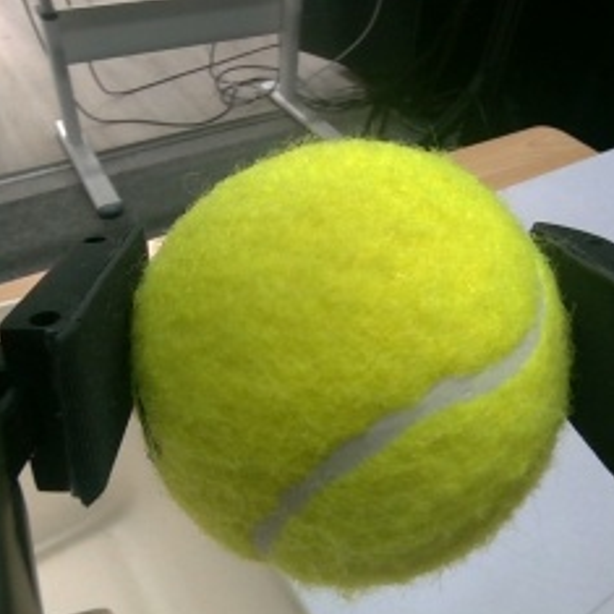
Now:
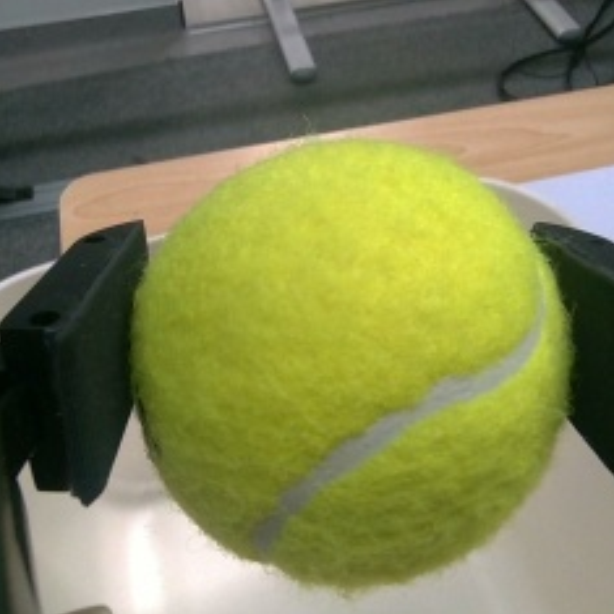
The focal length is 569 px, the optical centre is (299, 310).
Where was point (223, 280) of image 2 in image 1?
moved
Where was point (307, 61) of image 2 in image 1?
[112, 197]
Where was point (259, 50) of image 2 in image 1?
[65, 193]
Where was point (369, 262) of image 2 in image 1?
moved
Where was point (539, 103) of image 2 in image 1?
hidden
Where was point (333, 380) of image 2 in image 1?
moved
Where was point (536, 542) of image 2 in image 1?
[213, 594]
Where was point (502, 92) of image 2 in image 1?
hidden
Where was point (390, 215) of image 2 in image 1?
moved
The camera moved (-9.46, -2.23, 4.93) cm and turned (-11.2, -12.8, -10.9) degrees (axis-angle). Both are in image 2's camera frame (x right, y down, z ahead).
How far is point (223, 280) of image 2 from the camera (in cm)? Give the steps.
In image 1: it moved, so can't triangulate
Depth ≈ 6.0 cm
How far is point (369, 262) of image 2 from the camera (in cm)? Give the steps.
In image 1: it moved, so can't triangulate
Depth ≈ 5.7 cm
